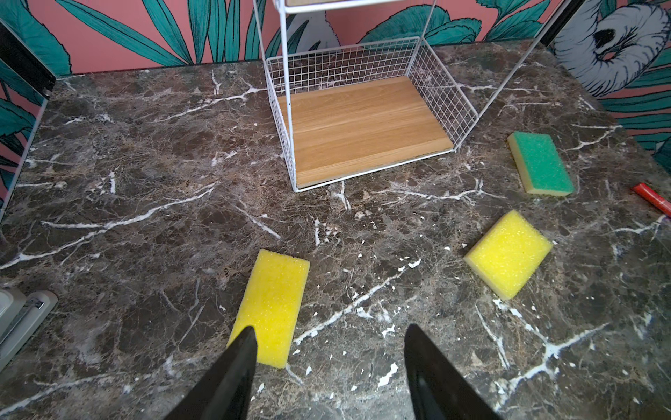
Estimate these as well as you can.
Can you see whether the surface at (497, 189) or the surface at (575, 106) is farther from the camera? The surface at (575, 106)
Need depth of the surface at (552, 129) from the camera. Approx. 48cm
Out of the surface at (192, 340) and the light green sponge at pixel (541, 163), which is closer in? The surface at (192, 340)
